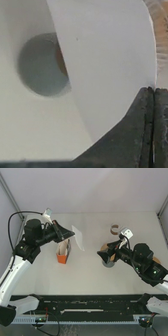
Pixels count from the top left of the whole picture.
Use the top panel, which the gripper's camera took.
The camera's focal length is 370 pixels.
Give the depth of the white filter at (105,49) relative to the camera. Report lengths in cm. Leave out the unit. 17.6
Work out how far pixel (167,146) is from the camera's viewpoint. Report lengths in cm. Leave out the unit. 8.5
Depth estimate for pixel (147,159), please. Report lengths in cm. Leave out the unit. 8.1
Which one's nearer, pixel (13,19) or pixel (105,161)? pixel (105,161)
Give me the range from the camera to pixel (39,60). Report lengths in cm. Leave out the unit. 53.2
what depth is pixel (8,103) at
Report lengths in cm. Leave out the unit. 49.5
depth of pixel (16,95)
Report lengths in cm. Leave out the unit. 50.4
